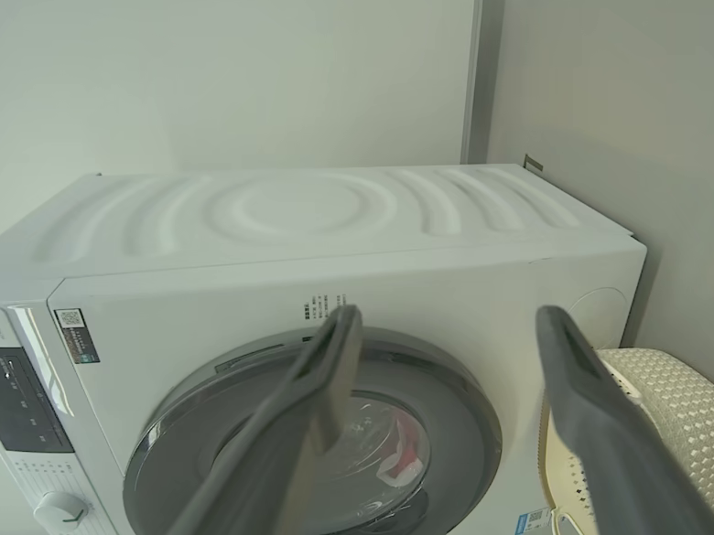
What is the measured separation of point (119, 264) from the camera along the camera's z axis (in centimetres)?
42.9

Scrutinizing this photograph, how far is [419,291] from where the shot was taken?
432 mm

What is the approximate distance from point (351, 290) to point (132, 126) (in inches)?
22.37

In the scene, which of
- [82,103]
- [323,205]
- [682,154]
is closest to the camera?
[682,154]

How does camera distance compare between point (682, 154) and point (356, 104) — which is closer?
point (682, 154)

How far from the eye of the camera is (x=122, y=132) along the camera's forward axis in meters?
0.793

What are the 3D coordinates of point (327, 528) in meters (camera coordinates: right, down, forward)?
(-0.040, 0.353, 0.616)

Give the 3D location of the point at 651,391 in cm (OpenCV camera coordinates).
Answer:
(26.8, 11.4, 37.5)

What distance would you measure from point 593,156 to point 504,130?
0.986 feet

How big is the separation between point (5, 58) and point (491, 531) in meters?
0.996

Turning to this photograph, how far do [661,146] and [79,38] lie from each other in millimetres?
807

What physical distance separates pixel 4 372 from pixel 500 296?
1.427 ft

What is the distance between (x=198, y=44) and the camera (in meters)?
0.755

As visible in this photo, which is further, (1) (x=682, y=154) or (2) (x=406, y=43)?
(2) (x=406, y=43)

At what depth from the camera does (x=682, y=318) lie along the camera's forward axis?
0.431 meters

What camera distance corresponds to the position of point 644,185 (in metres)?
0.480

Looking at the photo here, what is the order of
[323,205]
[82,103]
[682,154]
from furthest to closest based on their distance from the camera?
1. [82,103]
2. [323,205]
3. [682,154]

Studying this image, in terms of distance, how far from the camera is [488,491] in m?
0.598

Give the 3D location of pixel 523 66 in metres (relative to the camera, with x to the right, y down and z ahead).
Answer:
(0.287, -0.352, 0.756)

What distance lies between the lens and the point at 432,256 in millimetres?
445

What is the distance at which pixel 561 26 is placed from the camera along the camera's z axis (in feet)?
2.073

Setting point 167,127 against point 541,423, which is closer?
point 541,423

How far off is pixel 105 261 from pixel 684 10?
60.0 centimetres
